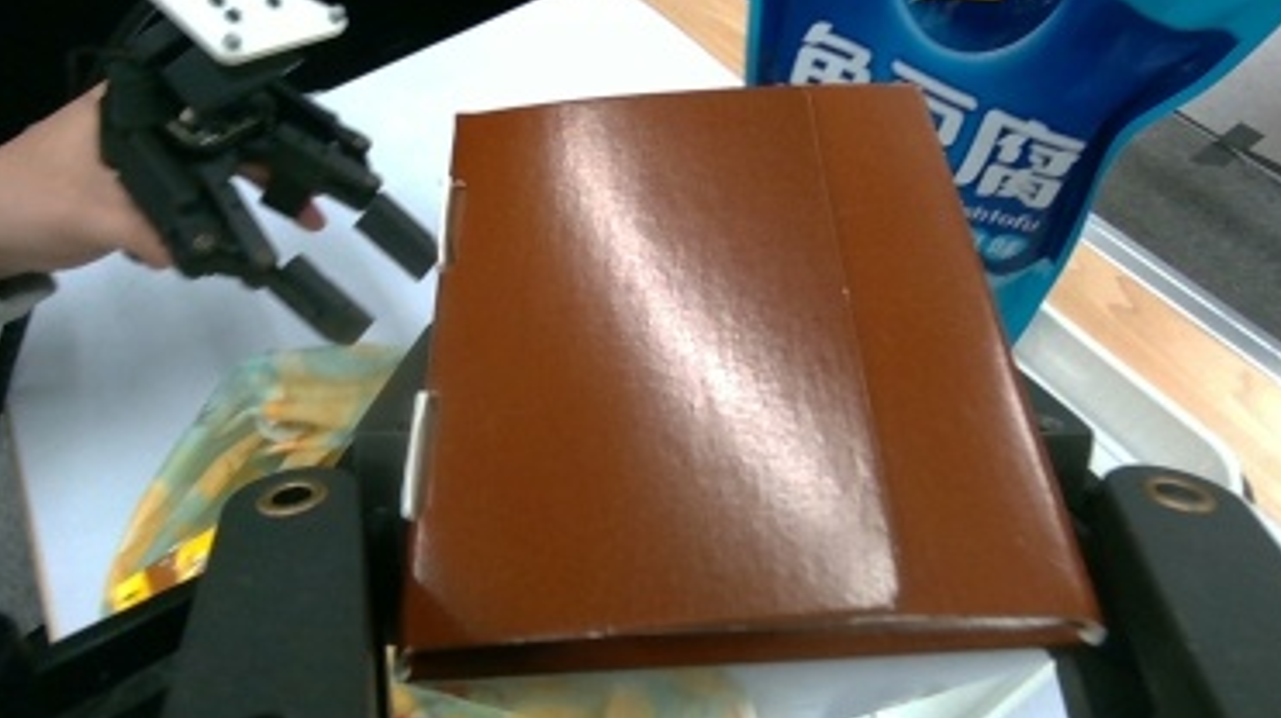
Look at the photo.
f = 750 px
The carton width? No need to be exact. 6 centimeters
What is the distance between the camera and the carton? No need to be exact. 8 centimeters
